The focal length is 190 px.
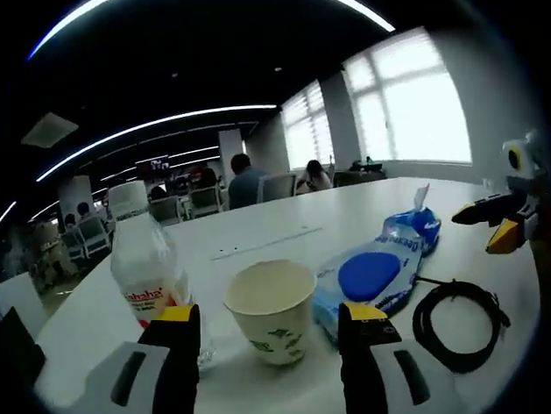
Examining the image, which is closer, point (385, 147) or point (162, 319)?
point (162, 319)

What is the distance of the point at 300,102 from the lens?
2.848 meters

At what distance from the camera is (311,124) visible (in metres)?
2.822

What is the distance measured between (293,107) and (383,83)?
1728 mm

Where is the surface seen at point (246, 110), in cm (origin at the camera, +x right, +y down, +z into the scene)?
(-61.8, -211.3, 361.8)

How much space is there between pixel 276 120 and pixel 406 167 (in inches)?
104.99

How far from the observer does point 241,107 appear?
3.422m

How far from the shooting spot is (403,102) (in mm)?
1494

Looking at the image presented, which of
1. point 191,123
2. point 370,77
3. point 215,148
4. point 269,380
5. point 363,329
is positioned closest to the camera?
point 363,329

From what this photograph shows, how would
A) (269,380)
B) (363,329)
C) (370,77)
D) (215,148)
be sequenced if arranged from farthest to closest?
1. (215,148)
2. (370,77)
3. (269,380)
4. (363,329)

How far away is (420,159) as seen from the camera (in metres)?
1.558

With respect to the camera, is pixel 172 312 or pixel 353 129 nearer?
pixel 172 312

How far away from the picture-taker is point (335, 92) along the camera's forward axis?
2215 millimetres

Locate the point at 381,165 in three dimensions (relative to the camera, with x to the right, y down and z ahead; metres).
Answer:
(1.322, -0.541, 2.015)

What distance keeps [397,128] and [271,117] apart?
8.579 feet

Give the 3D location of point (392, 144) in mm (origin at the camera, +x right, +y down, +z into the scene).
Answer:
(1398, -781, 1830)

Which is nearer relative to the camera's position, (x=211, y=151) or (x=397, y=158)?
(x=397, y=158)

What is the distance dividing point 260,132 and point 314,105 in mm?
1805

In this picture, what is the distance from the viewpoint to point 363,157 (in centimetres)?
223.5

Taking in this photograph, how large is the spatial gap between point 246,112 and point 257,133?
64.0cm

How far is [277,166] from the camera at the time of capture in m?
3.976

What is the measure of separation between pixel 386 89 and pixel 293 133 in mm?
1952

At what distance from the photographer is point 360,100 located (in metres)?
1.956
